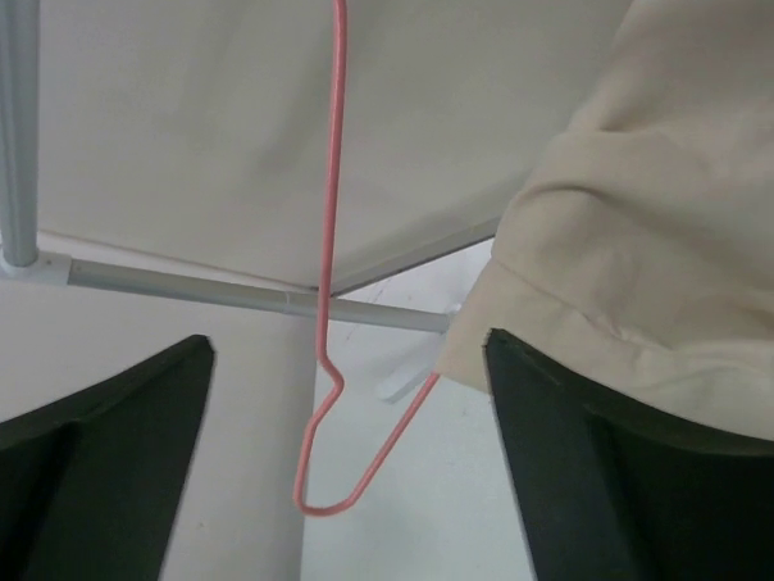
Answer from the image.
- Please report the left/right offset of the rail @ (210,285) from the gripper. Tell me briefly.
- Should be 13.1 cm left.
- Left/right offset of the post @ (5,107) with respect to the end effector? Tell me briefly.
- Just about 14.5 cm left.
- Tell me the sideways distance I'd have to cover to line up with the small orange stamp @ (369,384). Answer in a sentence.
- This image doesn't seem to have a small orange stamp in it.
